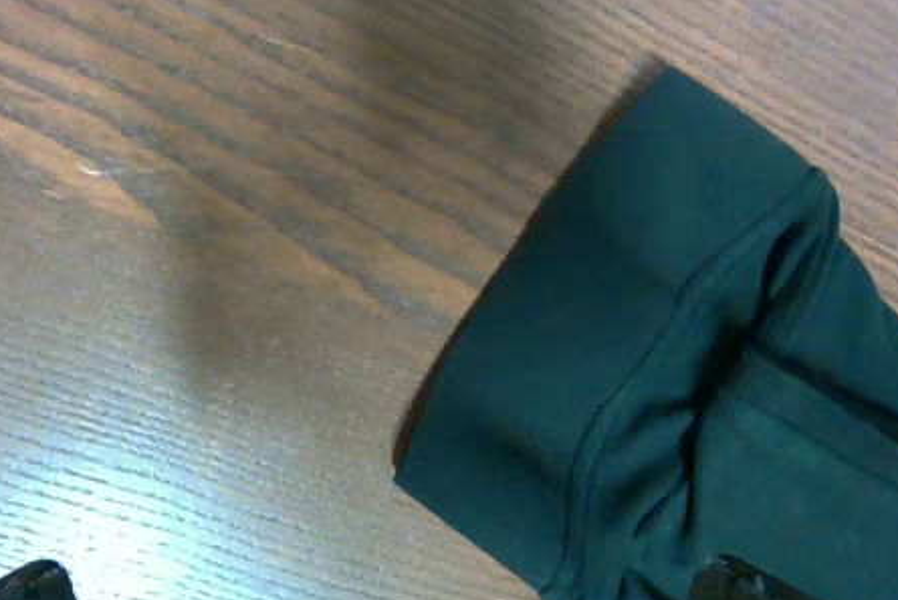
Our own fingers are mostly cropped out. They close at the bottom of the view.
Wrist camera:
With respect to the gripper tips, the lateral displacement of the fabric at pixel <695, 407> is twelve centimetres right.
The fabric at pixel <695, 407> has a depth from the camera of twenty-four centimetres.
